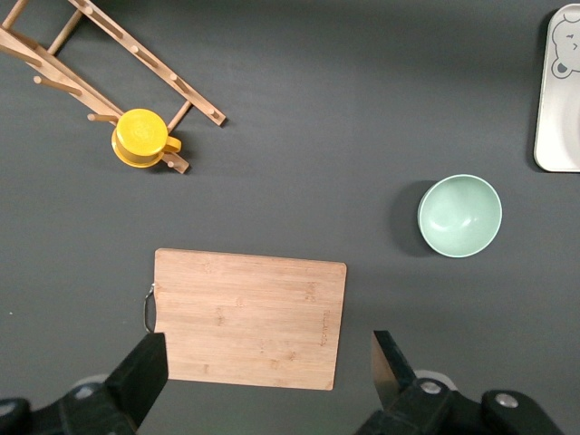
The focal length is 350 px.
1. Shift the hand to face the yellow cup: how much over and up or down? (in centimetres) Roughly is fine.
left 20 / up 15
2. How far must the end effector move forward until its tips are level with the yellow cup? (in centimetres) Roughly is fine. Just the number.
33
